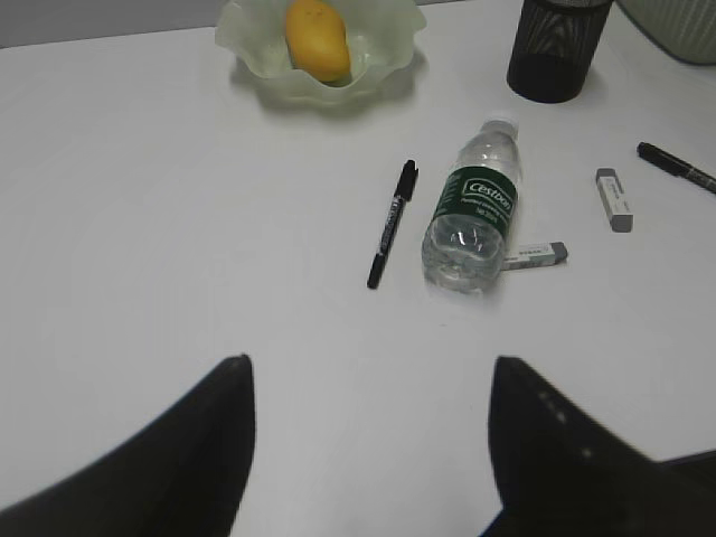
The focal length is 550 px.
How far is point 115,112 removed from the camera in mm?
560

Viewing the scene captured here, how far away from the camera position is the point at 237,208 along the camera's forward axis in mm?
474

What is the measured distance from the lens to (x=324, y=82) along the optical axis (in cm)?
56.9

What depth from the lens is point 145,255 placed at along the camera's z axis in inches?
17.43

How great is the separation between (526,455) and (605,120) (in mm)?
521

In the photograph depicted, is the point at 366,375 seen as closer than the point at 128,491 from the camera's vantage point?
No

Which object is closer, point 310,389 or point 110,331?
point 310,389

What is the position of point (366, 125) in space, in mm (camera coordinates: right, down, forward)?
(8, -121, 544)

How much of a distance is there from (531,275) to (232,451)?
1.181 feet

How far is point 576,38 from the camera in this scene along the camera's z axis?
1.673 ft

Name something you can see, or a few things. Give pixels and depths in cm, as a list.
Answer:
- mango [317,38]: 55.2 cm
- pen [392,222]: 45.1 cm
- bottle [474,215]: 39.1 cm
- plate [380,46]: 61.7 cm

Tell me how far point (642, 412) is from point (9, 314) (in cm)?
44.6

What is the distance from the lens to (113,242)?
45.1 cm

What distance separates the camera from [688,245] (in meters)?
0.444

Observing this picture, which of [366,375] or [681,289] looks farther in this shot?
[681,289]

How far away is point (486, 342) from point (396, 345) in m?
0.063

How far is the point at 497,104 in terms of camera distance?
0.562m

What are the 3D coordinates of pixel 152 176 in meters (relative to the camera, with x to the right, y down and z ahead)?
(-0.186, -0.065, 0.500)
